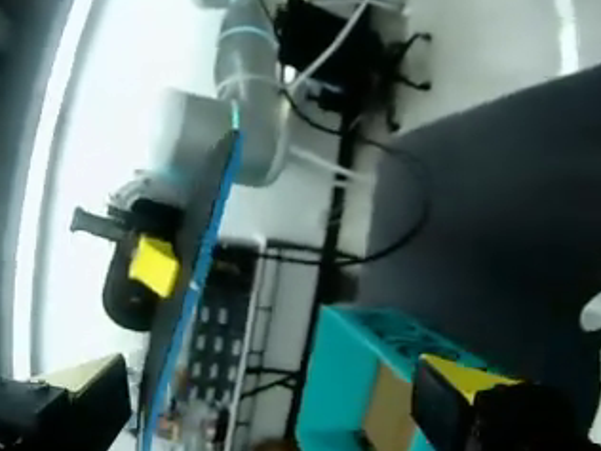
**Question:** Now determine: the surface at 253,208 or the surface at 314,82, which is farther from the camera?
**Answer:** the surface at 253,208

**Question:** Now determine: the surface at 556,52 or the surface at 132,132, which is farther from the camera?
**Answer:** the surface at 132,132

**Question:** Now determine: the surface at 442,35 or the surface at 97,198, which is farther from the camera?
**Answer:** the surface at 97,198

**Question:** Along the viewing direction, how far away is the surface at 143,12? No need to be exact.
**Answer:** 290 cm

